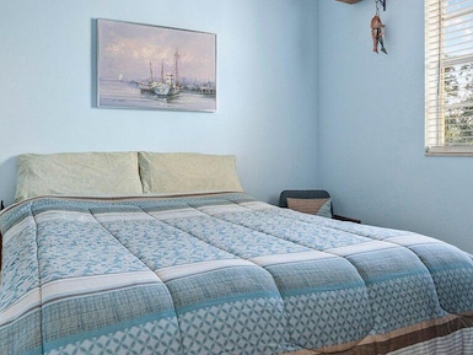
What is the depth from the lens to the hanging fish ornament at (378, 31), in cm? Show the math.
Edge pixels: (376, 13), (380, 52)
Real size parallel to the image plane ≈ 29.1 cm
Size in the image = sqrt((380 - 376)^2 + (52 - 13)^2) = 39 px
Focal length ≈ 420 px
Depth = focal length * real size / size in the image = 420 * 29.1 / 39 = 313.4 cm
